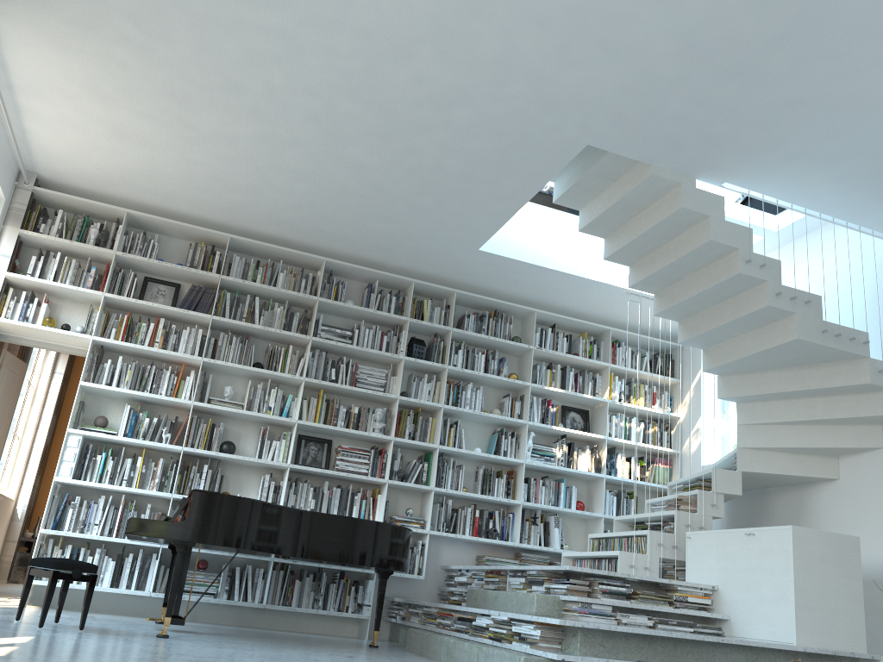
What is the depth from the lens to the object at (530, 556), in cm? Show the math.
Edges: (514, 556), (550, 559)
Physical size across the view ≈ 32.8 cm
Apparent size = sqrt((550 - 514)^2 + (559 - 556)^2) = 36 px
Focal length ≈ 760 px
Depth = focal length * physical size / apparent size = 760 * 32.8 / 36 = 692.4 cm
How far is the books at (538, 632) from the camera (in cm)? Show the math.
Edges: (512, 629), (564, 634)
Physical size across the view ≈ 28.3 cm
Apparent size = sqrt((564 - 512)^2 + (634 - 629)^2) = 52 px
Depth = focal length * physical size / apparent size = 760 * 28.3 / 52 = 413.6 cm
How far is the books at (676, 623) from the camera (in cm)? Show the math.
Edges: (650, 619), (696, 624)
Physical size across the view ≈ 29.0 cm
Apparent size = sqrt((696 - 650)^2 + (624 - 619)^2) = 46 px
Depth = focal length * physical size / apparent size = 760 * 29.0 / 46 = 479.1 cm
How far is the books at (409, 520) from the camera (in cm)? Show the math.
Edges: (389, 518), (424, 520)
Physical size across the view ≈ 30.6 cm
Apparent size = sqrt((424 - 389)^2 + (520 - 518)^2) = 35 px
Depth = focal length * physical size / apparent size = 760 * 30.6 / 35 = 664.5 cm
